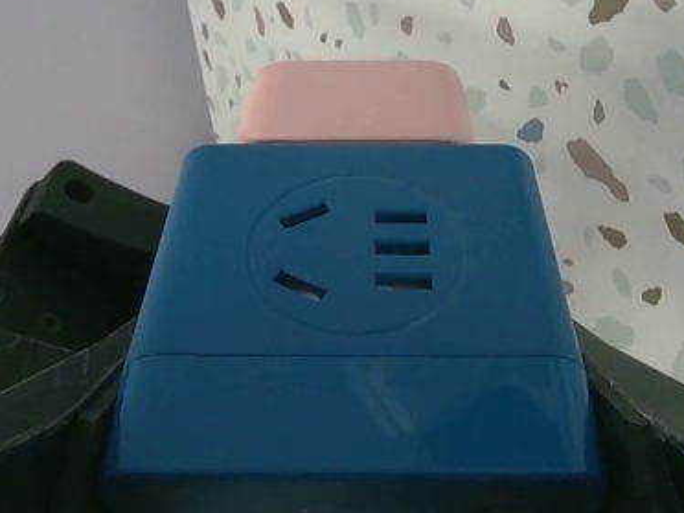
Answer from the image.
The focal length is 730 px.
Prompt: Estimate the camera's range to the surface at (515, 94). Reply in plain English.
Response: Around 0.279m.

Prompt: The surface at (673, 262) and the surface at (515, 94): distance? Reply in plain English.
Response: Around 0.088m, point to point.

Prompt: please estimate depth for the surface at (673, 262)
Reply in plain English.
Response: 0.240m.

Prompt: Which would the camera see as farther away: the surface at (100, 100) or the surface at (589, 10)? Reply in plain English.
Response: The surface at (100, 100) sits farther back.

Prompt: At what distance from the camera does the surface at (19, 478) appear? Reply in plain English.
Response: Somewhere near 0.070m.

